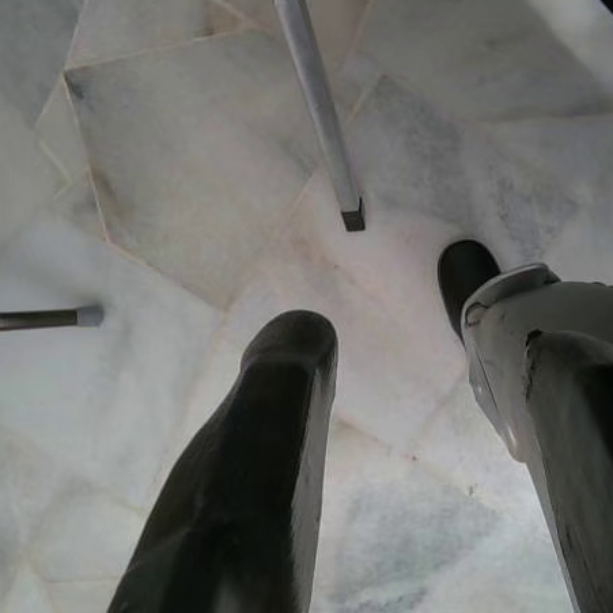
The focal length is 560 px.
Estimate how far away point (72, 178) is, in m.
0.657
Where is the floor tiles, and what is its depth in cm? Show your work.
Pixel: (189, 152)
Opposite edges: (176, 46), (237, 287)
Size in pixels = √((237 - 176)² + (287 - 46)²) = 249 px
True size ≈ 28.6 cm
Depth = focal length × true size / size in pixels = 560 × 28.6 / 249 = 64.3 cm
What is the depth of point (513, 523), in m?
0.652
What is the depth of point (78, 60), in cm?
64.2
